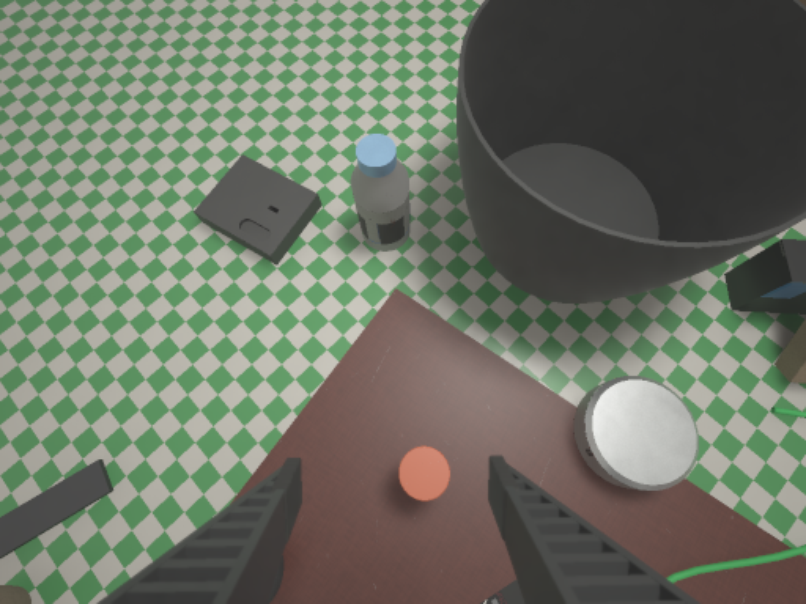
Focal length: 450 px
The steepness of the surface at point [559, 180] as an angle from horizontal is 0°.
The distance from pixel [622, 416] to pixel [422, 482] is 16.2 cm.
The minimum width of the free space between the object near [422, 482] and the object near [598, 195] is 14.8 cm.
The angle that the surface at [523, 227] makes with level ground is 85°.
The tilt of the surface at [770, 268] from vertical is 0°.
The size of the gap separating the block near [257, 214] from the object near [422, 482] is 21.5 cm.
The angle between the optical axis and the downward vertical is 20°.
